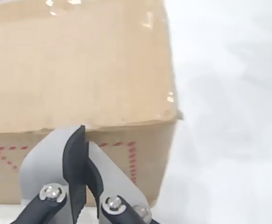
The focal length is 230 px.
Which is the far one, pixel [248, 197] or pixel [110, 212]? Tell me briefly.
I'd go with pixel [248, 197].

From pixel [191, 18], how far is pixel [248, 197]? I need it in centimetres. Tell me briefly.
The distance is about 32.3 centimetres.

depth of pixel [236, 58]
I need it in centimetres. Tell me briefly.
It's about 38.2 centimetres away.

